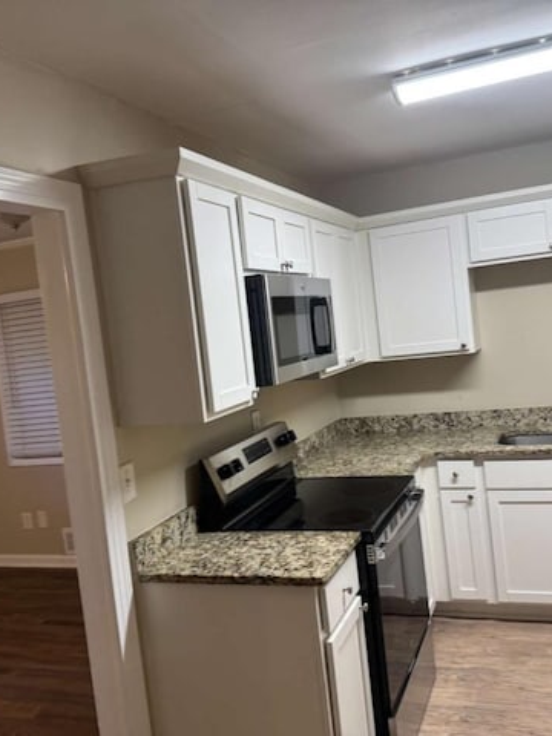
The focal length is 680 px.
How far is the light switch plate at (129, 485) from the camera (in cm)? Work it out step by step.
Edge pixels: (126, 463), (131, 501)
Physical span ≈ 12.6 cm
Apparent span = √((131 - 126)² + (501 - 463)²) = 38 px
Depth = focal length · physical span / apparent span = 680 · 12.6 / 38 = 225.5 cm
